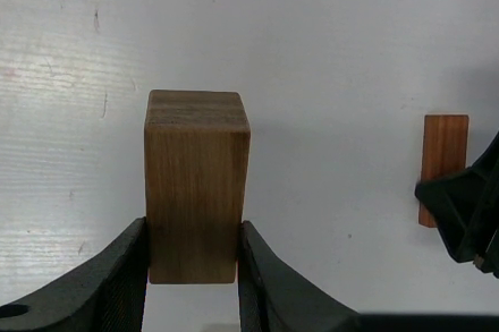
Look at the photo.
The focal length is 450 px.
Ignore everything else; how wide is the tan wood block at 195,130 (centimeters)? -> 2.9 centimeters
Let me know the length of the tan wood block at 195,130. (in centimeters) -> 6.3 centimeters
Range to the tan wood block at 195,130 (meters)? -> 0.124 meters
